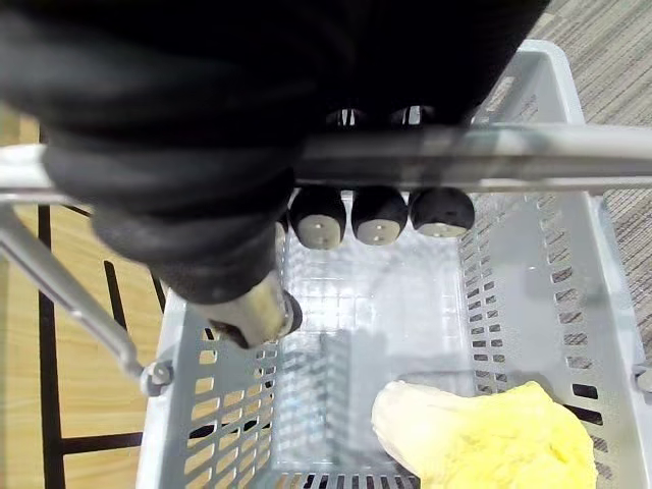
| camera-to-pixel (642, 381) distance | 156mm. |
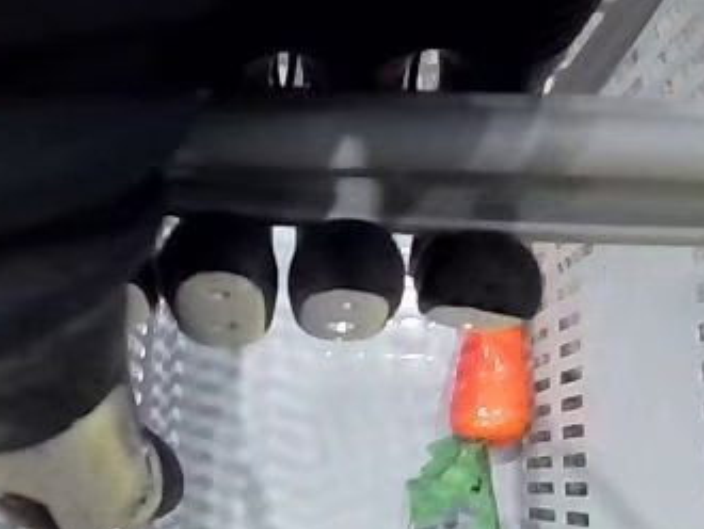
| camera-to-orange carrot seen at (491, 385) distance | 376mm. |
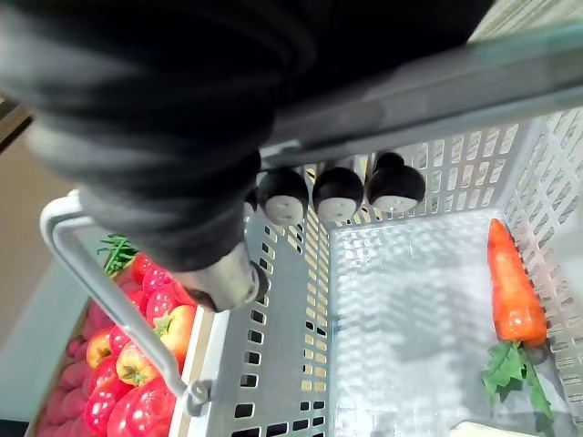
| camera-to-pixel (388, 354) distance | 309mm. |
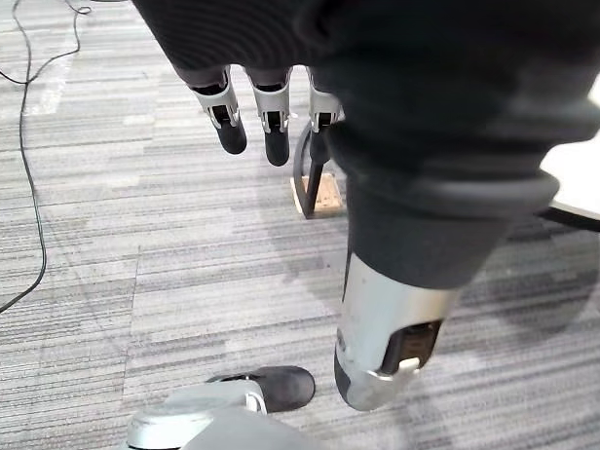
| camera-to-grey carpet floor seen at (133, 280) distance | 654mm. |
